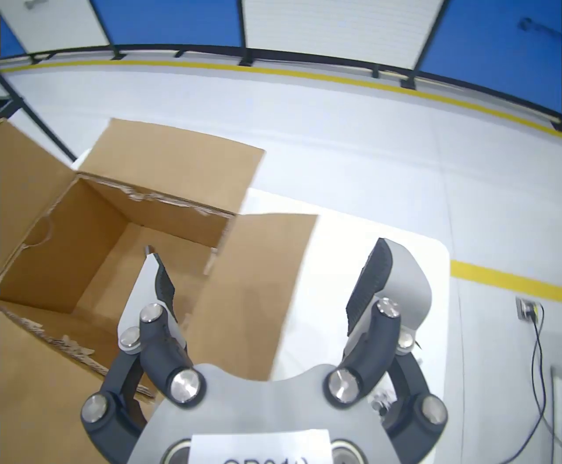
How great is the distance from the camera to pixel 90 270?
40.6cm

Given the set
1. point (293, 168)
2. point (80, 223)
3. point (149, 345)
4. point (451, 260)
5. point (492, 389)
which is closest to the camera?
point (149, 345)

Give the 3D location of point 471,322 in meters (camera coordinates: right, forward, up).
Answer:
(0.906, 0.911, -0.407)

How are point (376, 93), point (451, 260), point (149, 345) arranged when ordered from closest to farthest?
point (149, 345), point (451, 260), point (376, 93)

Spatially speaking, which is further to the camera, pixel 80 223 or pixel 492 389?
pixel 492 389

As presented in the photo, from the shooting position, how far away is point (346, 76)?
184.6cm

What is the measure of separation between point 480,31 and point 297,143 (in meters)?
1.62

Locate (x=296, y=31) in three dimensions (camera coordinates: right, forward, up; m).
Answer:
(0.196, 1.689, 1.718)

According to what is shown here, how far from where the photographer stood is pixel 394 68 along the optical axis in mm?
1718

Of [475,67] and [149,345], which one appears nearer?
[149,345]

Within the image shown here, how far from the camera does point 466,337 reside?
882mm

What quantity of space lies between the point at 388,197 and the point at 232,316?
129.9 cm

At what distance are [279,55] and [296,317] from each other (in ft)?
7.77

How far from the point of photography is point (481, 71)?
1497 mm

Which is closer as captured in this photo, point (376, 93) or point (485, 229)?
point (485, 229)

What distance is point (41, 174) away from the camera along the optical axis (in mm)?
302

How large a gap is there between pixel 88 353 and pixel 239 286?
0.715ft

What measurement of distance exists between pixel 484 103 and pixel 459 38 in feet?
2.16

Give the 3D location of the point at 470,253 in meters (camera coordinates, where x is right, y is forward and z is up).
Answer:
(1.054, 1.074, -0.112)

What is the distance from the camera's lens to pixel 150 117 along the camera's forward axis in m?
1.61

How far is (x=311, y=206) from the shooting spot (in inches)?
19.34

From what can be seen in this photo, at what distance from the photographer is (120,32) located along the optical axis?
2000mm

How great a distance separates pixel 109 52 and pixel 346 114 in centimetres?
264.7
